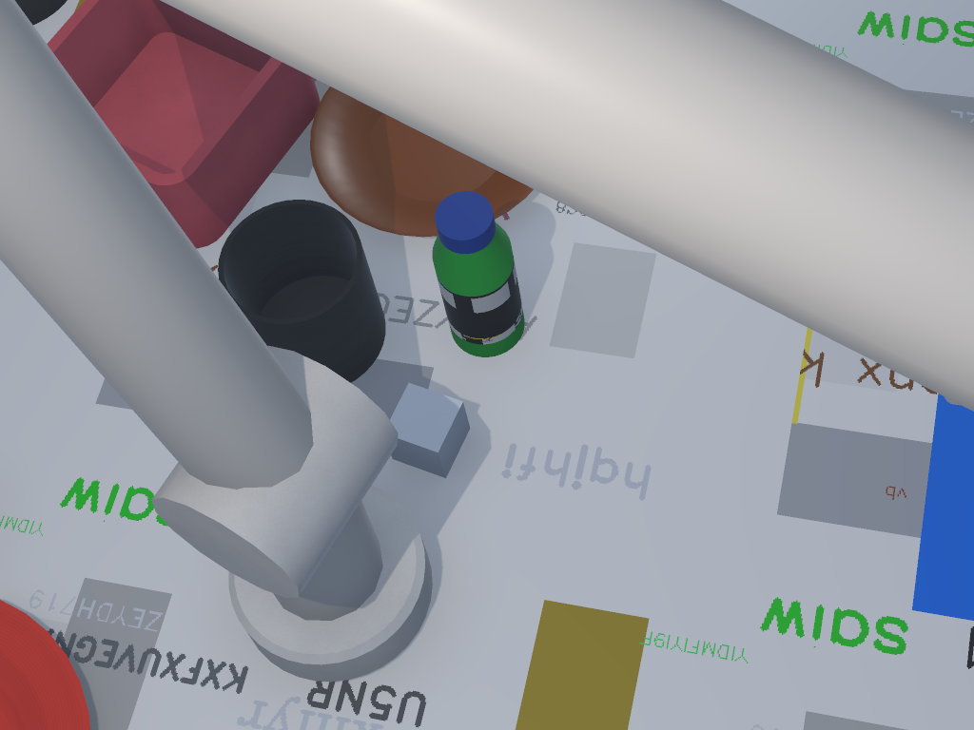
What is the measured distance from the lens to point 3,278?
3.372 feet

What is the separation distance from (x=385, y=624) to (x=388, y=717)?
0.05m

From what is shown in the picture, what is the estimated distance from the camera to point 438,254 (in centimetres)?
89.9

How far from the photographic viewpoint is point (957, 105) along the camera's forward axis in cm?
101.3

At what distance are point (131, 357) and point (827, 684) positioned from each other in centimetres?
39.8

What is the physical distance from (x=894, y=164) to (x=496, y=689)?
21.43 inches

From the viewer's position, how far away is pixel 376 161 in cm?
103.4

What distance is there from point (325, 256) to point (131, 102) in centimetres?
19.3

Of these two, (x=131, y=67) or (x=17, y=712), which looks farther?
(x=131, y=67)

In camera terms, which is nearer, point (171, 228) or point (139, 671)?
point (171, 228)

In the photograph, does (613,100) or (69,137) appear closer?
(613,100)

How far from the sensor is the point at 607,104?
38.3 centimetres

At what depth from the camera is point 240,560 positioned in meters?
0.77

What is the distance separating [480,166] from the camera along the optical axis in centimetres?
102.4

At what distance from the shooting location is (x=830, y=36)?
1047mm

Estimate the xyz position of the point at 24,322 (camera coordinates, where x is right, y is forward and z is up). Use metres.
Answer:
(-0.271, 1.011, 0.025)

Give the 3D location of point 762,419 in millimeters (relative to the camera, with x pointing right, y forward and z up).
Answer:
(148, 930, -29)
